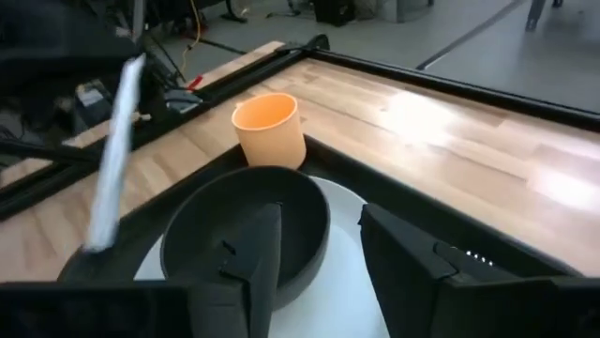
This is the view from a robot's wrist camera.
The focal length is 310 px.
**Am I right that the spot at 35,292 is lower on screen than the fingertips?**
Yes.

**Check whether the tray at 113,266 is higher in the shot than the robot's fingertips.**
No.

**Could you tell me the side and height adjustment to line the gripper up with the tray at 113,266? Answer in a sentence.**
Lining the jaws up with the tray at 113,266 requires a translation of 22.9 centimetres to the left and 17.9 centimetres down.

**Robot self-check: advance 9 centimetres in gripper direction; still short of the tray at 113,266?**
yes

